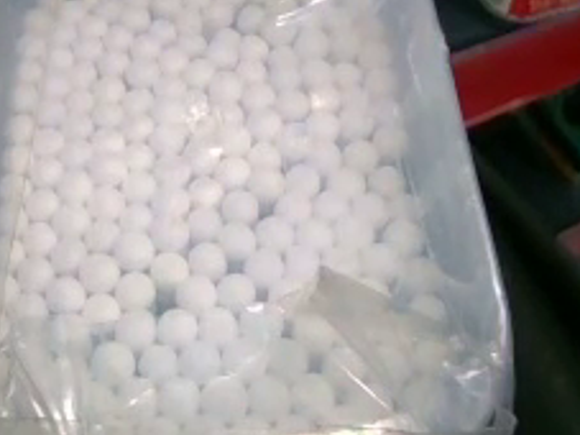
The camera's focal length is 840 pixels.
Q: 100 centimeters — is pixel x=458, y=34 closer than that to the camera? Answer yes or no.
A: yes
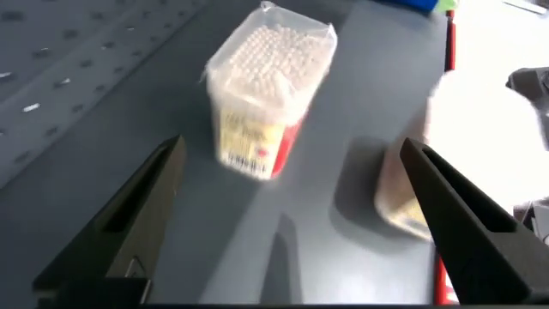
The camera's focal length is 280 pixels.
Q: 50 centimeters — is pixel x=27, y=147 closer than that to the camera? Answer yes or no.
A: yes
